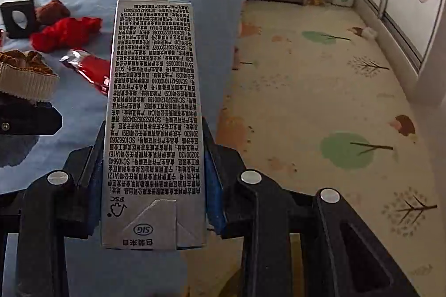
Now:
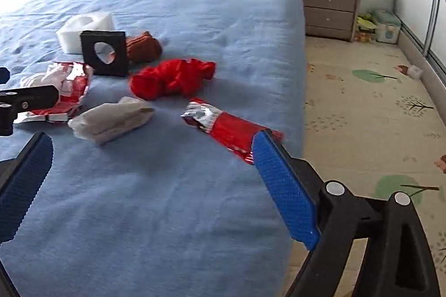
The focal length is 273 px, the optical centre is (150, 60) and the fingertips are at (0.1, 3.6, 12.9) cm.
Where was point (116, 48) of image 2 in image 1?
[27, 14]
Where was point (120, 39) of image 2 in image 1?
[30, 7]
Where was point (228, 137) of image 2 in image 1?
[89, 74]
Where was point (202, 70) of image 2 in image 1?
[89, 26]
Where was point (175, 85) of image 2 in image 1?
[64, 40]
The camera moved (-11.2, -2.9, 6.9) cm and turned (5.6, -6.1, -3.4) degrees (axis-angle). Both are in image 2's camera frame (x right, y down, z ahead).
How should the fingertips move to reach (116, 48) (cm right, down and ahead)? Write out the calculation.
Same point in image 1: (27, 14)
Lens distortion: too large to triangulate
Depth ≈ 38.4 cm
Right of the camera = (x - centre x) × depth / focal length = (116 - 150) × 38.4 / 273 = -4.8 cm
Down from the camera = (y - centre y) × depth / focal length = (48 - 60) × 38.4 / 273 = -1.7 cm
From the fingertips = (right, down, depth) - fingertips = (-4.8, -1.7, 38.4) - (0.1, 3.6, 12.9) = (-4.9, -5.3, 25.5) cm
If I closed now, would that point be between the fingertips? no
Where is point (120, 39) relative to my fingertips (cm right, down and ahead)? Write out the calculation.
Same point in image 1: (30, 7)
Lens distortion: too large to triangulate
Depth ≈ 37.8 cm
Right of the camera = (x - centre x) × depth / focal length = (120 - 150) × 37.8 / 273 = -4.2 cm
Down from the camera = (y - centre y) × depth / focal length = (39 - 60) × 37.8 / 273 = -2.9 cm
From the fingertips = (right, down, depth) - fingertips = (-4.2, -2.9, 37.8) - (0.1, 3.6, 12.9) = (-4.3, -6.5, 24.9) cm
If I closed now, would that point be between the fingertips? no
